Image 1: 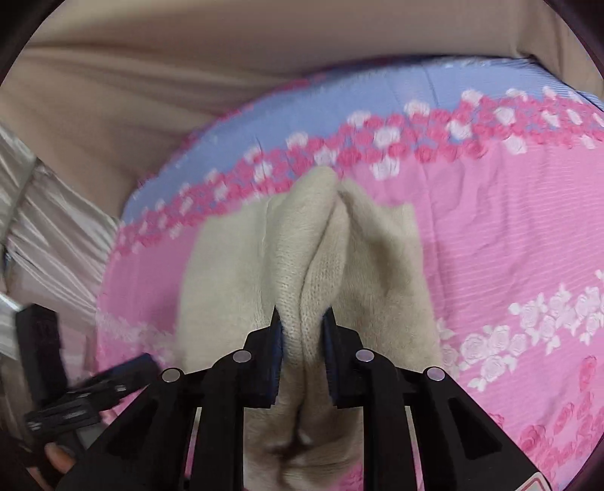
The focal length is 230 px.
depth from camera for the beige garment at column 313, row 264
121 mm
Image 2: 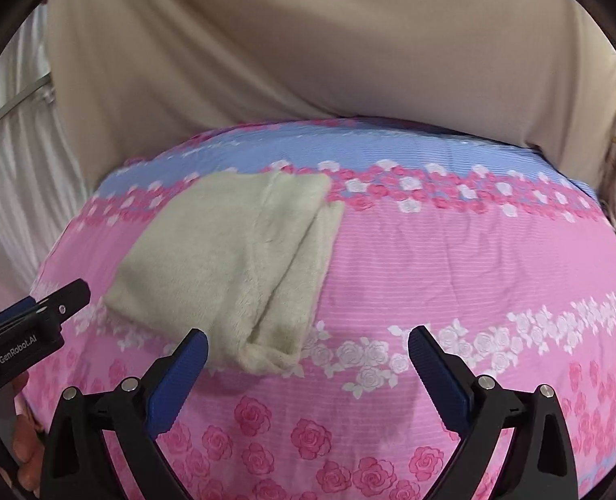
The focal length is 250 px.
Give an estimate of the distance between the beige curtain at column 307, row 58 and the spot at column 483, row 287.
502 mm
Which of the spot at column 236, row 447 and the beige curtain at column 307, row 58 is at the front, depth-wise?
the spot at column 236, row 447
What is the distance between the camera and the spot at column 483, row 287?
266 mm
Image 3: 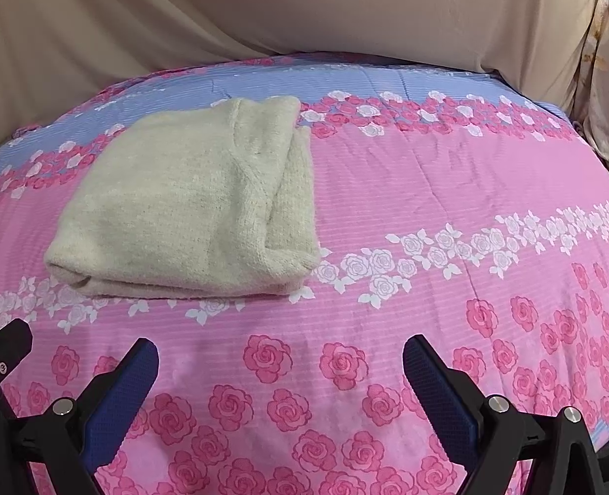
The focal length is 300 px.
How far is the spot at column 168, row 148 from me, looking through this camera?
268 mm
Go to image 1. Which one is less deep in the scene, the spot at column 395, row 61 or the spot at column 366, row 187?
the spot at column 366, row 187
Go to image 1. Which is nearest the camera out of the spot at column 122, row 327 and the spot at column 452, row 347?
the spot at column 452, row 347
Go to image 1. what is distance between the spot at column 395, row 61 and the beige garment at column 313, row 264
467 mm
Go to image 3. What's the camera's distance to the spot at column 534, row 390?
210 mm
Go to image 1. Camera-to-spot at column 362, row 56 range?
331 mm
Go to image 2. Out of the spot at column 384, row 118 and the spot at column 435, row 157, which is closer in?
the spot at column 435, row 157
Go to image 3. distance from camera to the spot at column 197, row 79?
517 mm
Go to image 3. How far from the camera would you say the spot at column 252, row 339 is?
238 mm
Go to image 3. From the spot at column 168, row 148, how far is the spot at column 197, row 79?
351 mm
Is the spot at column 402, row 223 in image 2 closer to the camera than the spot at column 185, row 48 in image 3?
yes
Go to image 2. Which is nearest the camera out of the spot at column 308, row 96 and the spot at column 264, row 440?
the spot at column 264, row 440
